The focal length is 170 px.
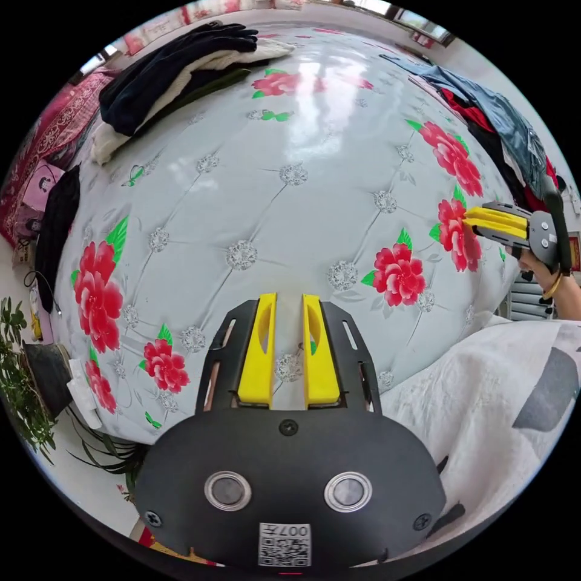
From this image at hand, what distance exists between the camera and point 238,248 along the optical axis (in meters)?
0.185

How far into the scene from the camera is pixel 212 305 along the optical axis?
0.187 metres

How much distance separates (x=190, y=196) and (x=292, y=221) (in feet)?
0.462

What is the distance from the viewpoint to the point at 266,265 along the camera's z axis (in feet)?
0.613

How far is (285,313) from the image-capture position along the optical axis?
0.621 ft

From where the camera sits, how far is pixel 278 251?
0.187 meters

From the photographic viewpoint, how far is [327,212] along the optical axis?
18.6cm

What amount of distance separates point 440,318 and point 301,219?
0.241 meters

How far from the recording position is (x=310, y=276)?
189 mm

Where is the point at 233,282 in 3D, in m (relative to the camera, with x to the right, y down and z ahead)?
(-0.068, -0.015, 0.186)

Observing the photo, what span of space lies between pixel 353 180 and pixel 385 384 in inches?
10.70

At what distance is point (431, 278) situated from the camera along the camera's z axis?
192 millimetres

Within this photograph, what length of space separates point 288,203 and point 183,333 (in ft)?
0.679

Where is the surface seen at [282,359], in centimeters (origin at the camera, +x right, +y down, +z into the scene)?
(-1.2, 7.5, 18.9)

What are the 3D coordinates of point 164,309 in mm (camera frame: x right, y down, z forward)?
(-168, 19, 185)

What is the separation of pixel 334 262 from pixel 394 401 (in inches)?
8.32

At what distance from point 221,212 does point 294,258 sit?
4.19 inches

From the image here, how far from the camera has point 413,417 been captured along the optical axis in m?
0.175
